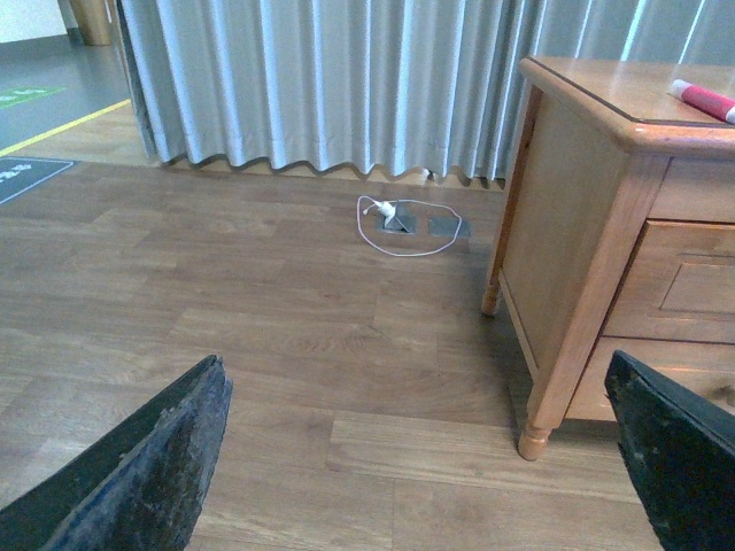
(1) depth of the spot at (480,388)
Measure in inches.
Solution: 33.1 in
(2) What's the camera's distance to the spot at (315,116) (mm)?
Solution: 1543 mm
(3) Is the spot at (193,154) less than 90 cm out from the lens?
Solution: no
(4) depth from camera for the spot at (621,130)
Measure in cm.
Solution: 40.3 cm
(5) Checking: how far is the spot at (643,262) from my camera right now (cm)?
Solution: 47.8 cm
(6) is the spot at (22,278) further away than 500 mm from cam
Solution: yes
